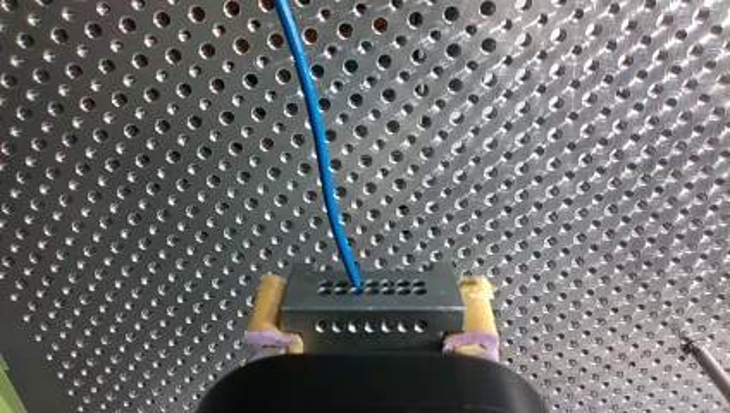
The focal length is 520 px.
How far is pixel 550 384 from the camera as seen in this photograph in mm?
435

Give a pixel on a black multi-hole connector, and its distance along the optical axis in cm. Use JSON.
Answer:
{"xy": [371, 293], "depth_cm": 11.8}

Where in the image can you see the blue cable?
[322, 155]

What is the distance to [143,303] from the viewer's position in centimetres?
38.7

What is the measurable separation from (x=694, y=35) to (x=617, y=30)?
46 mm

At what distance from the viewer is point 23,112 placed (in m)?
0.318

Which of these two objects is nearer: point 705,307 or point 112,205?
point 112,205

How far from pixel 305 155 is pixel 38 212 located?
0.185 m

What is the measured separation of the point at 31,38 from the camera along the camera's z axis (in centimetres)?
29.8

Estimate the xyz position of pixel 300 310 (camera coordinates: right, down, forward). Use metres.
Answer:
(-0.014, 0.019, 0.112)

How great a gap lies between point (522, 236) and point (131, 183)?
10.46 inches

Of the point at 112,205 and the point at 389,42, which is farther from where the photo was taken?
the point at 112,205

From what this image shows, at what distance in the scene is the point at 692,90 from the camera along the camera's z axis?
1.033ft

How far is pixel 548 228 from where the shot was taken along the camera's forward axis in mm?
360

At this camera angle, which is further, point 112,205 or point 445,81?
point 112,205

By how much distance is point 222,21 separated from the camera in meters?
0.292

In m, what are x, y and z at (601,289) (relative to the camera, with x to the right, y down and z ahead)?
(0.174, 0.051, 0.386)

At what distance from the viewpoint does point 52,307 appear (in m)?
0.387

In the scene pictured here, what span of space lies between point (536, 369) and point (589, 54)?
0.250 metres
